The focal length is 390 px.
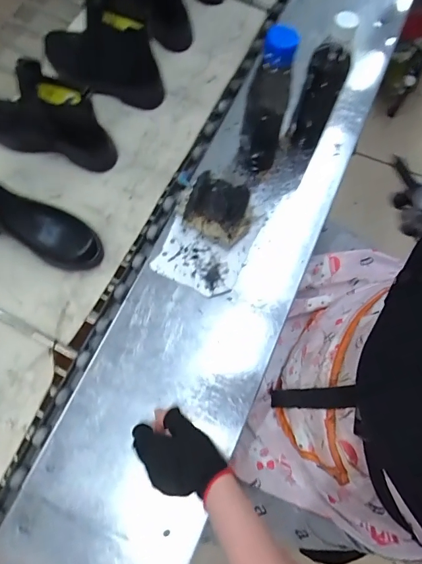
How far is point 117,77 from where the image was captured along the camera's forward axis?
69.3 centimetres

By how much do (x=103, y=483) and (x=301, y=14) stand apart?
0.90 meters

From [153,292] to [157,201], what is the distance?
7.02 inches

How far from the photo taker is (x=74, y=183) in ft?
2.21

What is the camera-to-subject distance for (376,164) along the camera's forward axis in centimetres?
144.6

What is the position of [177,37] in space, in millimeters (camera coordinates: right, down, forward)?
(-64, -467, 751)

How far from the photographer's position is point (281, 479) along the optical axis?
1.624 ft

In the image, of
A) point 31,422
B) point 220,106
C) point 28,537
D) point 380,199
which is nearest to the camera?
point 28,537

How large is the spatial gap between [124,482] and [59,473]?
3.29 inches

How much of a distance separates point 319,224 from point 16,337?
1.659ft

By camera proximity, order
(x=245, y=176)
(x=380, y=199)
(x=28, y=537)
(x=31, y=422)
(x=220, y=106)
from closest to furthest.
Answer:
(x=28, y=537) → (x=31, y=422) → (x=245, y=176) → (x=220, y=106) → (x=380, y=199)

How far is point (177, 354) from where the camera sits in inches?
22.22

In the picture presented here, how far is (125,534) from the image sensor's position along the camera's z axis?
491 millimetres

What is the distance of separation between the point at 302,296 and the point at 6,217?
1.481 ft

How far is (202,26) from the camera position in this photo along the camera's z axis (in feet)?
2.58

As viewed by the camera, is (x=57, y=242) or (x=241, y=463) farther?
(x=57, y=242)

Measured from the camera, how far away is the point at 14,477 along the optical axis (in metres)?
0.53

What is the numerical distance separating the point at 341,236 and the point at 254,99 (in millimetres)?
263

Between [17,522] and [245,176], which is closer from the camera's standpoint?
[17,522]

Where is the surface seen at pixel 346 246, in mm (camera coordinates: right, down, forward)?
(219, -58, 633)

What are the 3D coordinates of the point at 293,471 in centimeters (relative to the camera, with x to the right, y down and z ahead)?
(10.3, 23.6, 48.8)

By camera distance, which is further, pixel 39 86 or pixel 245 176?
pixel 245 176

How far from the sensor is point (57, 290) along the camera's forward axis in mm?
630
